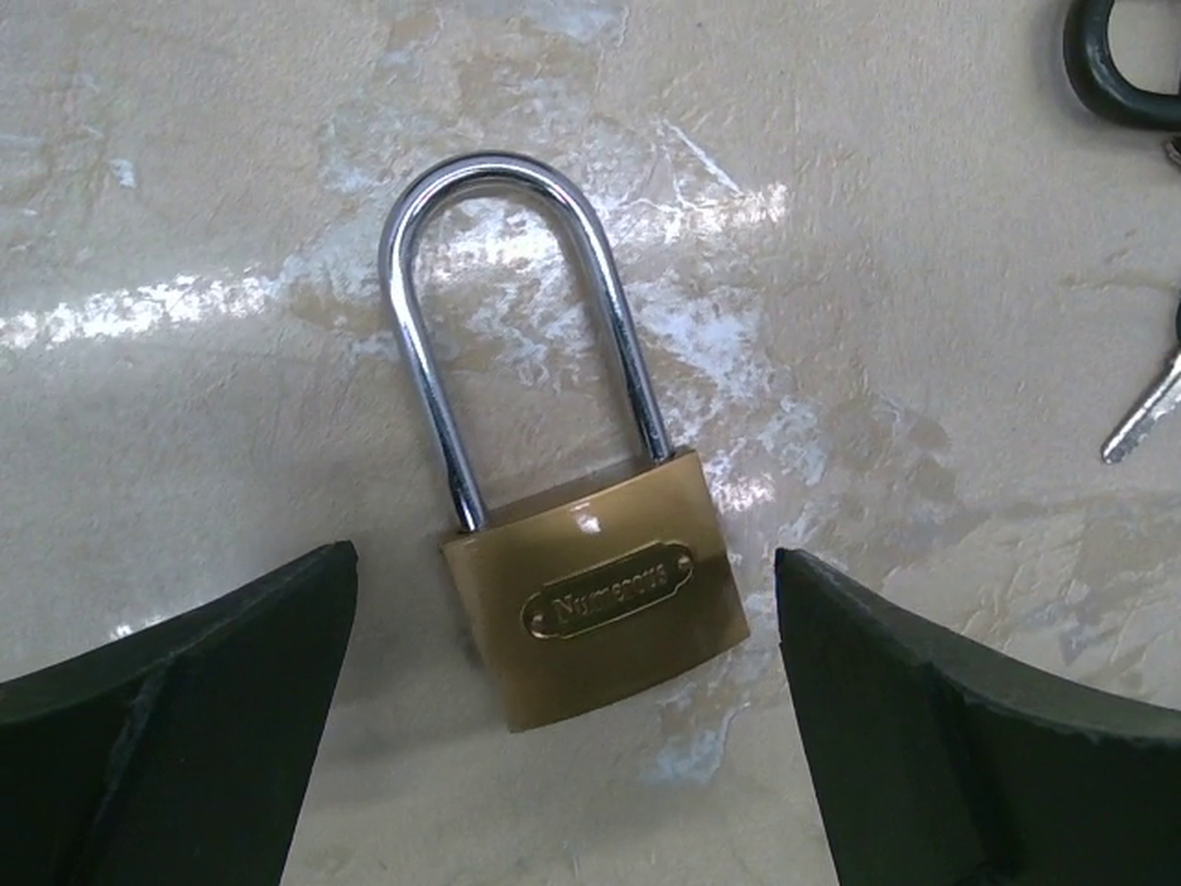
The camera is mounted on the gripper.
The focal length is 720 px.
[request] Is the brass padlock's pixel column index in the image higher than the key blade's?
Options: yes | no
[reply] no
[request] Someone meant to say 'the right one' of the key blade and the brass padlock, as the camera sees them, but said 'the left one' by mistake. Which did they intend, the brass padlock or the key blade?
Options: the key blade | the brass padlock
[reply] the key blade
